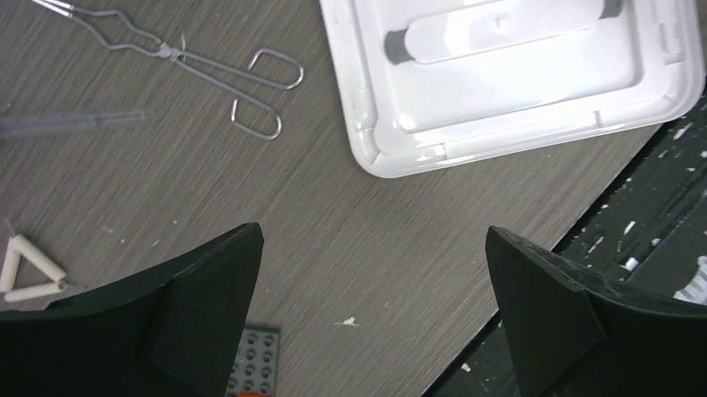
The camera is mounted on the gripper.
Q1. Would moving the white lid near x=498, y=61 rightward in the camera view bring it horizontally closer to the small white triangle near x=20, y=249?
A1. no

Q2. Suppose someone exchanges the positions of the small white triangle near x=20, y=249 and the white lid near x=498, y=61; where would the small white triangle near x=20, y=249 sit relative to the white lid near x=498, y=61 in the photo, left or right?
A2. right

